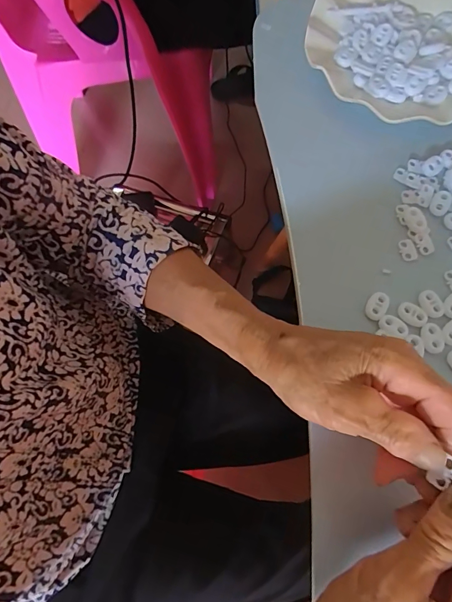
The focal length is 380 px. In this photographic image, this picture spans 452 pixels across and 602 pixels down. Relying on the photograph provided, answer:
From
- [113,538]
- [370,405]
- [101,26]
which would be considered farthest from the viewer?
[101,26]

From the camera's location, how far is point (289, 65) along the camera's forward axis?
1.139 ft

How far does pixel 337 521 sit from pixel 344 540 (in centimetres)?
1.1

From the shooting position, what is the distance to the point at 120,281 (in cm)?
30.8

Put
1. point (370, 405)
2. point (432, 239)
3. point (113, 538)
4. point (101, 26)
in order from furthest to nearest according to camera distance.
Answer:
point (101, 26) > point (113, 538) > point (432, 239) > point (370, 405)

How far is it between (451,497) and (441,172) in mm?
256

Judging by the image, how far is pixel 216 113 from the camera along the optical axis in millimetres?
1184

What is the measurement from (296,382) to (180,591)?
0.33 metres

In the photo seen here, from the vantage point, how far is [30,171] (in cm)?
26.9

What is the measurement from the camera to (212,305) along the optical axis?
0.26 metres

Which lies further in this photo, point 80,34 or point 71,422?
point 80,34

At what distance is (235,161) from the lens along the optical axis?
3.923 ft

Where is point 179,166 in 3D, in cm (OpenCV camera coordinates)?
(-14.4, -43.6, 126.5)

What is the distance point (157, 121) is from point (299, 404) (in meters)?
1.16

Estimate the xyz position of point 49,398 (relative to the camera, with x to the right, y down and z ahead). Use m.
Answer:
(-0.115, 0.065, 0.268)

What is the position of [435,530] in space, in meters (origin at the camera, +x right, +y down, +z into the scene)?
(0.098, 0.107, 0.169)

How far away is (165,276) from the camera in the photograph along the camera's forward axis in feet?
0.93

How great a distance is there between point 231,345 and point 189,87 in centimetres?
79.6

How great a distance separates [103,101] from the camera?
140.7 cm

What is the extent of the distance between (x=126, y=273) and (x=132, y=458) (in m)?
0.20

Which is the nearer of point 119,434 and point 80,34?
point 119,434

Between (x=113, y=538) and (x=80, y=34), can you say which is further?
(x=80, y=34)

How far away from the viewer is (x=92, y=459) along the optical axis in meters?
0.34
